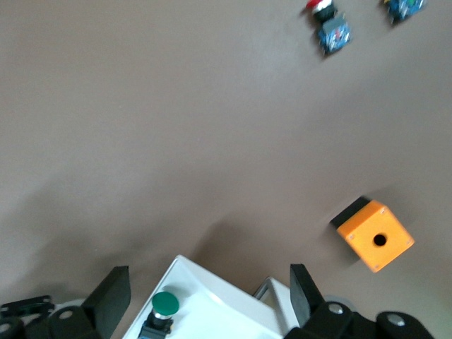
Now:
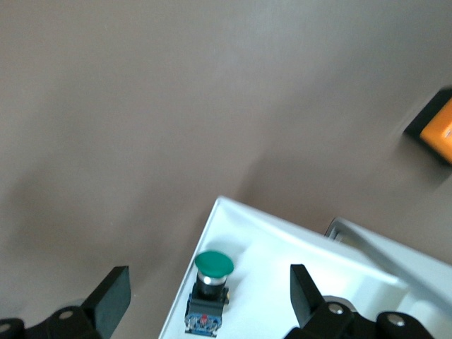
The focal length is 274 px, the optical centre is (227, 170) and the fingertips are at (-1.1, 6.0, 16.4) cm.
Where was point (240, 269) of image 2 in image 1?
[184, 308]
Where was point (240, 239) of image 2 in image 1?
[188, 287]
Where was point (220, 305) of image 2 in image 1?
[164, 334]
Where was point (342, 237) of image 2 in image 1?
[268, 294]
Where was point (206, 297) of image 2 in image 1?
[155, 326]
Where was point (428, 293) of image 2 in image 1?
out of view
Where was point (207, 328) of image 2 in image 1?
out of view
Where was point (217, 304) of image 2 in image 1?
[162, 333]
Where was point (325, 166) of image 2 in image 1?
[268, 236]
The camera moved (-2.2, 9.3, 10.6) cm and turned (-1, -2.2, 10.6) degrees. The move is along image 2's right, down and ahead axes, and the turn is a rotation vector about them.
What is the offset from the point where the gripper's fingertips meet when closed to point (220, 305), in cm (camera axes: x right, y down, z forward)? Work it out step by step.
Match in image 1: (164, 334)
Lens distortion: small, but the point shifts too little to triangulate reliably
Depth ~ 25.5 cm
Right of the camera = (x - centre x) * depth / focal length = (220 - 227) * 25.5 / 274 = -0.7 cm
Down from the camera = (y - centre y) * depth / focal length = (305 - 170) * 25.5 / 274 = 12.6 cm
From the fingertips = (right, down, depth) - fingertips = (-0.7, 12.6, 25.5) - (-1.1, 6.0, 16.4) = (0.4, 6.6, 9.1) cm
Between the fingers? no
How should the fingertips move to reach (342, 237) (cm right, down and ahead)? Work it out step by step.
Match in image 1: (268, 294)
Lens distortion: small
Corrected for the turn = (268, 294) rotated by (1, 2.2, -10.6) degrees = (300, 279)
Parallax in x = 300 - 342 = -42 px
Pixels from centre = 300 - 227 = 73 px
Depth = (focal length * move right - pixels from centre * move ahead) / parallax = (274 * (-2.2) - 73 * 10.6) / (-42) = (-602.8 - 773.8) / (-42) = -1376.6 / (-42) = 32.8 cm
Right of the camera = (x - centre x) * depth / focal length = (342 - 227) * 32.8 / 274 = 13.8 cm
Down from the camera = (y - centre y) * depth / focal length = (237 - 170) * 32.8 / 274 = 8.0 cm
From the fingertips = (right, down, depth) - fingertips = (13.8, 8.0, 32.8) - (-1.1, 6.0, 16.4) = (14.9, 2.0, 16.4) cm
Between the fingers? no
